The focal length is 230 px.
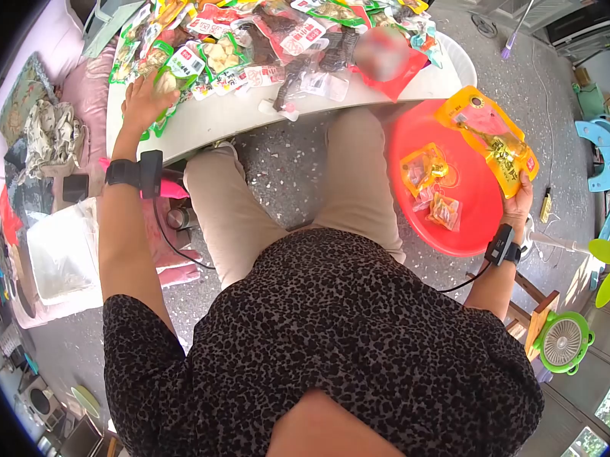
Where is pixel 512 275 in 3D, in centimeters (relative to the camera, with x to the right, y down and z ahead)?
(36.6, 8.6, 28.5)

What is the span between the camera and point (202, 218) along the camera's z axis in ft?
1.35

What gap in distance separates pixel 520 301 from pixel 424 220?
1.04m

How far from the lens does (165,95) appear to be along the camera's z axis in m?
0.28

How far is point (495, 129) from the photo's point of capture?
32.3cm

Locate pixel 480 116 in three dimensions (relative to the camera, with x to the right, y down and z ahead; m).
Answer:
(0.357, -0.235, 0.339)

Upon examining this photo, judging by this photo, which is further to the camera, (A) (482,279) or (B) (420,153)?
(B) (420,153)

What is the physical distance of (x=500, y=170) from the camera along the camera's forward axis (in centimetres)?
31.3

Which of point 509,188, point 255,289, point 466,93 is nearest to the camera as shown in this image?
point 255,289

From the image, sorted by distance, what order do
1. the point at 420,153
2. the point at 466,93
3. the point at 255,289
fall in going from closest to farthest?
the point at 255,289 < the point at 466,93 < the point at 420,153

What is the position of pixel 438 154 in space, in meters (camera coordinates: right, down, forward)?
(0.549, -0.308, 0.817)

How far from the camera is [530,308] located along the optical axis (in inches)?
38.11

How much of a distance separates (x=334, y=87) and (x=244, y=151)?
552 millimetres

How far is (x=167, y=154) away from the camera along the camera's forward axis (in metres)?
0.36

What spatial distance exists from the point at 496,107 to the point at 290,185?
27.64 inches

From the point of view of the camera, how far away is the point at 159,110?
287 mm

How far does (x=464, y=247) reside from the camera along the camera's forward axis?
0.82 m

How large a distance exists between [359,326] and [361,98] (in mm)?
360

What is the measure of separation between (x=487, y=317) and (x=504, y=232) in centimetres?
16.6

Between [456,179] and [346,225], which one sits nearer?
[346,225]

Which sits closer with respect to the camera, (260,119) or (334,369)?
(334,369)

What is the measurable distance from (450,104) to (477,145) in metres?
0.11

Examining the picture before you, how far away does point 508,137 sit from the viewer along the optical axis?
0.980ft
